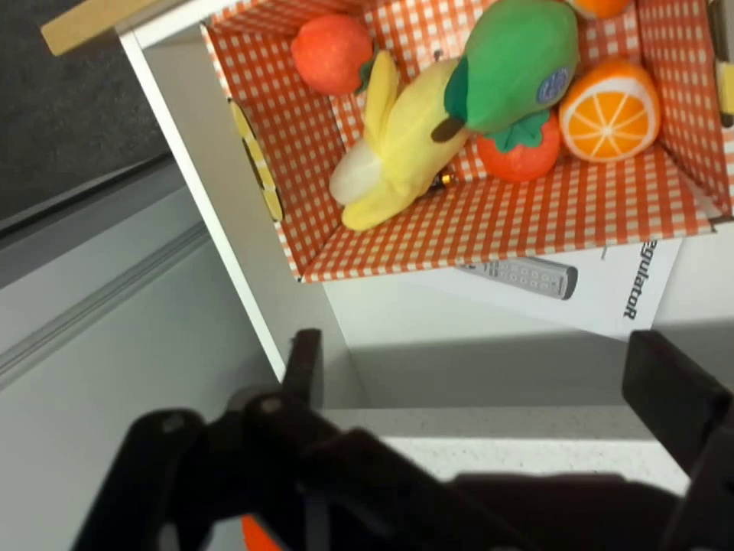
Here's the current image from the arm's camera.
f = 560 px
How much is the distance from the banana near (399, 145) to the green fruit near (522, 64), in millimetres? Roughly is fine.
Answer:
89
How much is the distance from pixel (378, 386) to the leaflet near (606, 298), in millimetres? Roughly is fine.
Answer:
237
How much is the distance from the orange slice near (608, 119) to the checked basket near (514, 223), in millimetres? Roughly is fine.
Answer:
77
